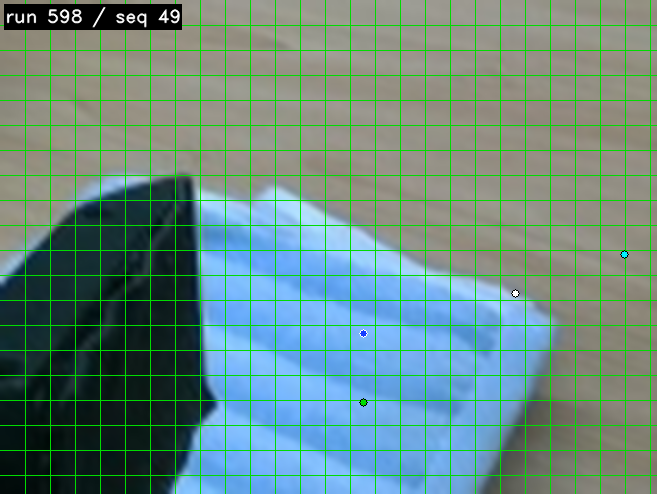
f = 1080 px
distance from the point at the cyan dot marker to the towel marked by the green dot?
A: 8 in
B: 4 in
B: 4 in
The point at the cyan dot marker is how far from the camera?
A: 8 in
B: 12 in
B: 12 in
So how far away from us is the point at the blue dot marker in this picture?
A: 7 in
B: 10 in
B: 10 in
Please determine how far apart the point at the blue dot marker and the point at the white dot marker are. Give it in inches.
2 in
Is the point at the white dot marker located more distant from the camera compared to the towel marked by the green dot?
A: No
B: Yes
B: Yes
